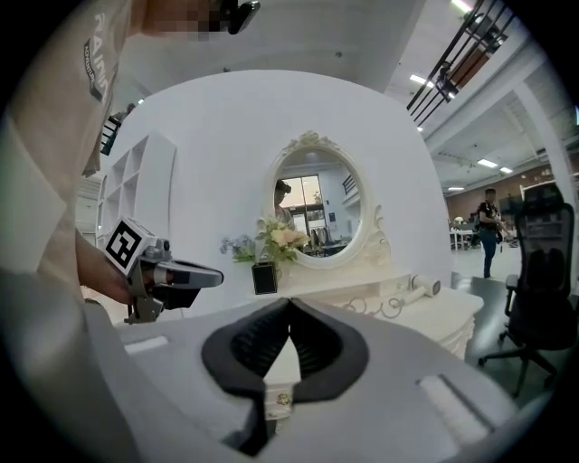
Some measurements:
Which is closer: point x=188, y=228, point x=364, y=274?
point x=364, y=274
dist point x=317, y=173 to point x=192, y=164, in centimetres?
84 centimetres
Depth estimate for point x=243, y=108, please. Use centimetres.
77 centimetres
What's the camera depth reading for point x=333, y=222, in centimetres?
71 centimetres
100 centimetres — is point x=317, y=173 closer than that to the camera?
yes
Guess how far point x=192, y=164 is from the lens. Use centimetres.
78 centimetres
